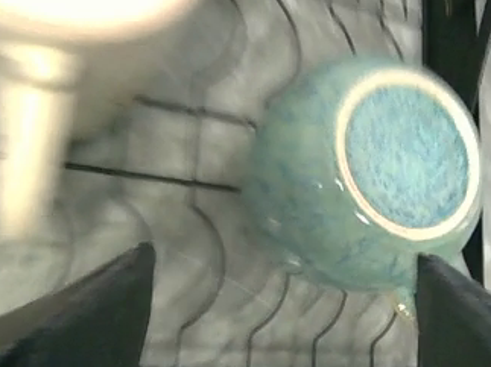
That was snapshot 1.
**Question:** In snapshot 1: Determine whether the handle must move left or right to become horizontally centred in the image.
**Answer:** right

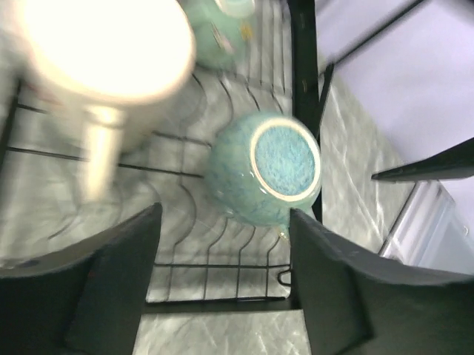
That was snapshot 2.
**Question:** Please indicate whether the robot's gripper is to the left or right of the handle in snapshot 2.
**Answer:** right

